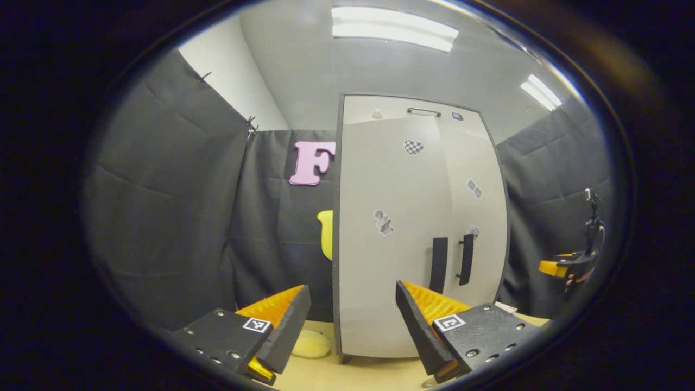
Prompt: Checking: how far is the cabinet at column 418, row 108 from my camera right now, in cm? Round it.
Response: approx. 45 centimeters

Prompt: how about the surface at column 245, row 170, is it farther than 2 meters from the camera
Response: no

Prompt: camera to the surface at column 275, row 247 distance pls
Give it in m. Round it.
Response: approx. 0.80 meters

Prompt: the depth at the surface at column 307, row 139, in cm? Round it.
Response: approx. 105 centimeters

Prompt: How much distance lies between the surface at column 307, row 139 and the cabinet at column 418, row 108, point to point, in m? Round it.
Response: approx. 0.78 meters

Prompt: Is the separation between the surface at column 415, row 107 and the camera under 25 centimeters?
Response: no

